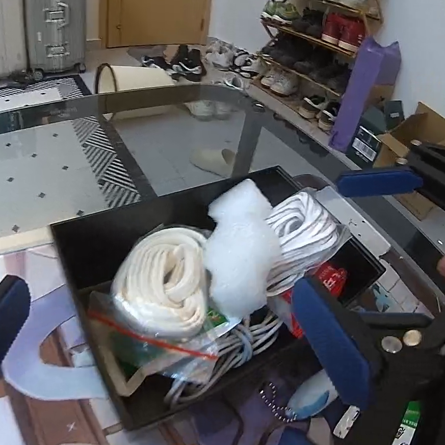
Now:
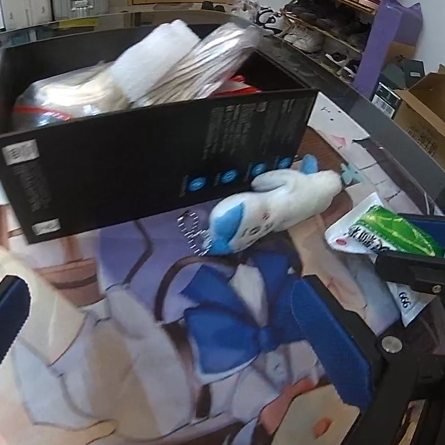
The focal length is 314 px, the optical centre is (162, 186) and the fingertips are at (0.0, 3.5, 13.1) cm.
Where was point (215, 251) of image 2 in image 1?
[298, 418]
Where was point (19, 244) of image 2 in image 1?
[120, 442]
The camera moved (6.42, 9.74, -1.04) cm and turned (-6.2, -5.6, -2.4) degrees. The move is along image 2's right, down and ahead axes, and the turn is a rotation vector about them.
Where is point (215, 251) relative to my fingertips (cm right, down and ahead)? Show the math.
Same point in image 1: (298, 418)
Lens distortion: too large to triangulate
Estimated depth: about 15.5 cm
Right of the camera = (x - centre x) * depth / focal length = (215 - 162) * 15.5 / 314 = 2.6 cm
Down from the camera = (y - centre y) * depth / focal length = (251 - 186) * 15.5 / 314 = 3.2 cm
From the fingertips = (right, down, depth) - fingertips = (2.6, 3.2, 15.5) - (0.0, 3.5, 13.1) = (2.6, -0.3, 2.4) cm
Is that point where the fingertips would close? no
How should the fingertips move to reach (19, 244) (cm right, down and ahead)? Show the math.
Same point in image 1: (120, 442)
Lens distortion: too large to triangulate
Estimated depth: about 16.1 cm
Right of the camera: about -8.0 cm
Down from the camera: about 3.3 cm
From the fingertips = (right, down, depth) - fingertips = (-8.0, 3.3, 16.1) - (0.0, 3.5, 13.1) = (-8.0, -0.2, 3.0) cm
Is that point where the fingertips would close? no
